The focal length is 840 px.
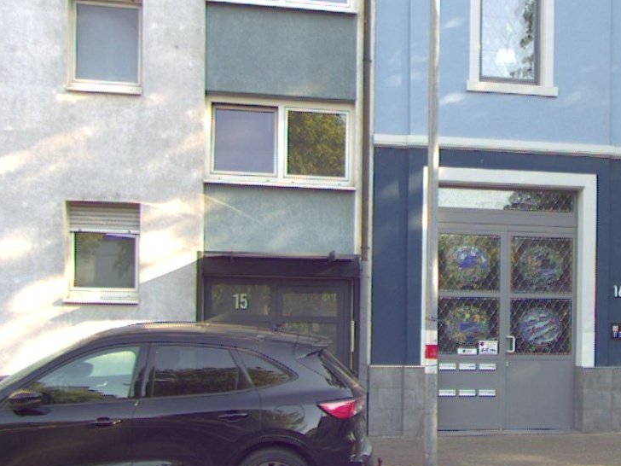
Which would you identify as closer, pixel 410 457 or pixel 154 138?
pixel 410 457

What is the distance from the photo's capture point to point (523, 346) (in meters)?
12.5

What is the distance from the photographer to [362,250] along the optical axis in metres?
12.1

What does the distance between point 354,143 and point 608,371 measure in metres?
5.07

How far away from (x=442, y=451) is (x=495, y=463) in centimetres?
82

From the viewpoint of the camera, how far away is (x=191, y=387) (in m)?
7.12

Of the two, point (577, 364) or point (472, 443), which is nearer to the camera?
point (472, 443)

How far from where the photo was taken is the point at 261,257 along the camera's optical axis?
1208 centimetres

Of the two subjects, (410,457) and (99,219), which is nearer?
(410,457)

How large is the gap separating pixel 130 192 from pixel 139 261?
2.97ft

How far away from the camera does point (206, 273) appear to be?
12124 millimetres

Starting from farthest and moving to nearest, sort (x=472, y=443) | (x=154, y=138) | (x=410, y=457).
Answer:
(x=154, y=138)
(x=472, y=443)
(x=410, y=457)

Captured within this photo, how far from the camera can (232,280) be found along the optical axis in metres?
12.2

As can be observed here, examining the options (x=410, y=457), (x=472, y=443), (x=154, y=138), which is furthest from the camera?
(x=154, y=138)

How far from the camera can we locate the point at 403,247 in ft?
40.1

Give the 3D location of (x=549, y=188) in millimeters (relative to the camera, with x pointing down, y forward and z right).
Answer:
(-676, 12869, 3725)

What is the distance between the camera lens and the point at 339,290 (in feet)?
40.2

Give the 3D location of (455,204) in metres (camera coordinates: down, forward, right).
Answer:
(-0.42, 12.56, 2.18)

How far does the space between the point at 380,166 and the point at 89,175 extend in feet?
13.1

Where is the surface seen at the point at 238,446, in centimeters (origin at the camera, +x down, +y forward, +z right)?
(179, 728, -62)

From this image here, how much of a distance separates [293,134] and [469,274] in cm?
401

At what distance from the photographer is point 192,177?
11999 mm

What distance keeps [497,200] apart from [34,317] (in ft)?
22.2
